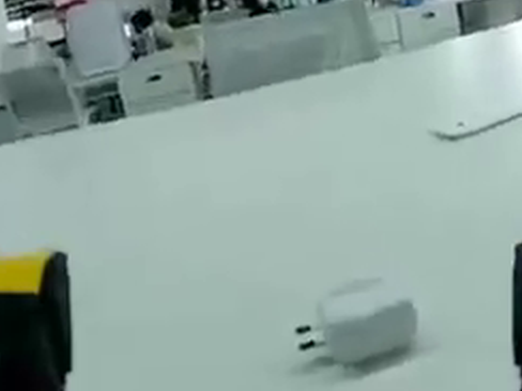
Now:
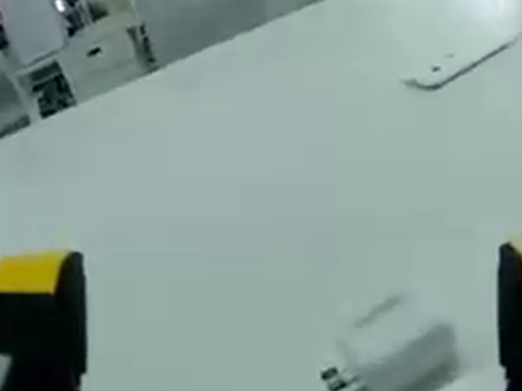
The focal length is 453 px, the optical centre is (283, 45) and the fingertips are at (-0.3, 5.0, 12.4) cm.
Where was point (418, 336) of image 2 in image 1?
[386, 306]
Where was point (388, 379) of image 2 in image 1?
[356, 342]
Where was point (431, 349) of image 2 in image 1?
[396, 319]
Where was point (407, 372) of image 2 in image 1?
[376, 339]
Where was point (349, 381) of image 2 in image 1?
[321, 341]
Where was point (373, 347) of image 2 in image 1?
[342, 309]
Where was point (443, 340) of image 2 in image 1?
[409, 315]
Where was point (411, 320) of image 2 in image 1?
[383, 295]
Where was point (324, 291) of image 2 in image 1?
[316, 277]
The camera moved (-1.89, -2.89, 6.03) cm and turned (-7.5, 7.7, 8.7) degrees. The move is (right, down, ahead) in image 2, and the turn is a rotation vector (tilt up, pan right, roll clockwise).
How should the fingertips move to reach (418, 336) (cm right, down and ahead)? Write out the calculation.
Same point in image 1: (386, 306)
Lens distortion: too large to triangulate
Estimated depth ~ 16.2 cm
Right of the camera ~ 5.9 cm
Down from the camera ~ 12.8 cm
Offset = (right, down, depth) - fingertips = (5.9, 12.8, 16.2) - (-0.3, 5.0, 12.4) = (6.2, 7.8, 3.8) cm
Between the fingers? no
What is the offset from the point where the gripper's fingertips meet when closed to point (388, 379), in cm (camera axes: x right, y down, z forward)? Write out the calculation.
Same point in image 1: (356, 342)
Lens distortion: too large to triangulate
Estimated depth ~ 15.8 cm
Right of the camera ~ 4.7 cm
Down from the camera ~ 15.0 cm
Offset = (right, down, depth) - fingertips = (4.7, 15.0, 15.8) - (-0.3, 5.0, 12.4) = (5.0, 10.0, 3.4) cm
Between the fingers? no
